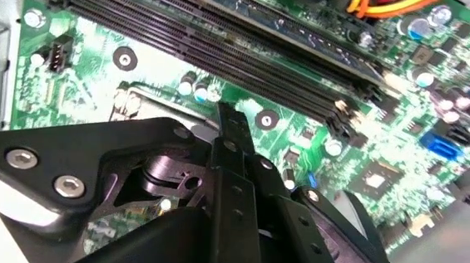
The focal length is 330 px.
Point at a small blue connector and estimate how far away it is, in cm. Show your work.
Pixel: (438, 145)
Edges: (423, 137), (459, 155)
Size in pixels = √((459 − 423)² + (155 − 137)²) = 40 px
Real size ≈ 1.9 cm
Distance = focal length × real size / size in pixels = 330 × 1.9 / 40 = 15.7 cm
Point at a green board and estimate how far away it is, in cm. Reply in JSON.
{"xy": [105, 42], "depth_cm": 15.2}
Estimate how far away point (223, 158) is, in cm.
11.2
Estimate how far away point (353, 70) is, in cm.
11.6
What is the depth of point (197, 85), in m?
0.159
